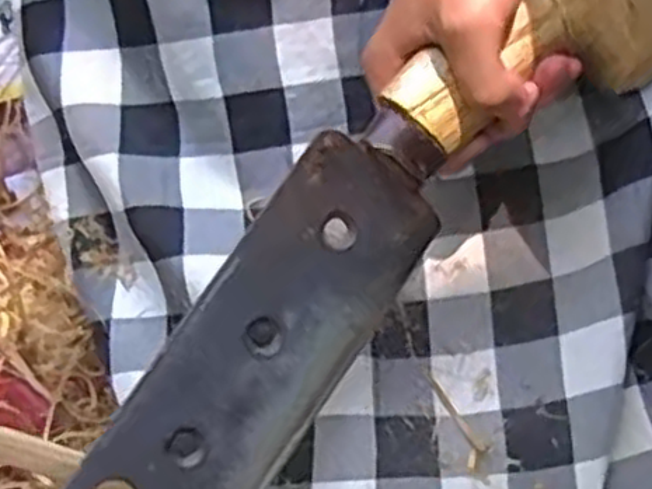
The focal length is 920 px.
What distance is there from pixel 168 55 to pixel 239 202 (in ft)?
0.263

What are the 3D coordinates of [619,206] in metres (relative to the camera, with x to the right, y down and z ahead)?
(0.136, -0.017, 0.419)

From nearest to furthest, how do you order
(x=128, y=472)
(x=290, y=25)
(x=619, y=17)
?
(x=128, y=472) < (x=619, y=17) < (x=290, y=25)

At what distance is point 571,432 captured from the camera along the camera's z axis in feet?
1.302

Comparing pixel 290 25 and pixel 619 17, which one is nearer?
pixel 619 17

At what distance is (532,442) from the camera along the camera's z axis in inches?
15.77

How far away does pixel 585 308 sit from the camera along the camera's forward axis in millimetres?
413

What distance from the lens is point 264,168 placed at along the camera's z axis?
18.50 inches

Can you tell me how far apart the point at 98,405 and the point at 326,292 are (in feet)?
0.881

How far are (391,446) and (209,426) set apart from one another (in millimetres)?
87

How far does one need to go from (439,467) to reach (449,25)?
18.8 centimetres

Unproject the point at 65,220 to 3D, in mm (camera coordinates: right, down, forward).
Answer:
(-141, -13, 504)

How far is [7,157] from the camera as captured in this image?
62.4cm

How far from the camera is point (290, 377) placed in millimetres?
371

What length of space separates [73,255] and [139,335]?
6.1 centimetres

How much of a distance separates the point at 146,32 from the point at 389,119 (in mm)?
150

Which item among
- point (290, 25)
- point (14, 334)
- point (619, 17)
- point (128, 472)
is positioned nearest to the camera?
point (128, 472)

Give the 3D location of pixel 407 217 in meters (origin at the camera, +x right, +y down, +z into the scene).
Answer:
(0.035, -0.011, 0.387)

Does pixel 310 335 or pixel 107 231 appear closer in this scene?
pixel 310 335

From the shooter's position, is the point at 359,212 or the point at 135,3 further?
the point at 135,3

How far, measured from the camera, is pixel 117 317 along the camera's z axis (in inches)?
18.66

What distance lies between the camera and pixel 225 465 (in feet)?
1.196

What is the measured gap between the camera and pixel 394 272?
0.384 metres
